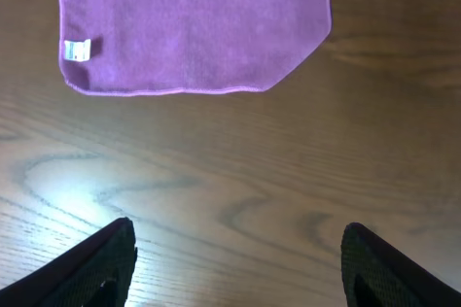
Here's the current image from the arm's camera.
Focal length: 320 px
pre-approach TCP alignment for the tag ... 17.7 centimetres to the left; 1.0 centimetres up
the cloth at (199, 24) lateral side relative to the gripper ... Left
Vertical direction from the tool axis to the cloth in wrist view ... Up
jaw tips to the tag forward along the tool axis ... 27.6 centimetres
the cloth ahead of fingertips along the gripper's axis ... 30.3 centimetres
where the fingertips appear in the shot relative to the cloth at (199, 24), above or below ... Below
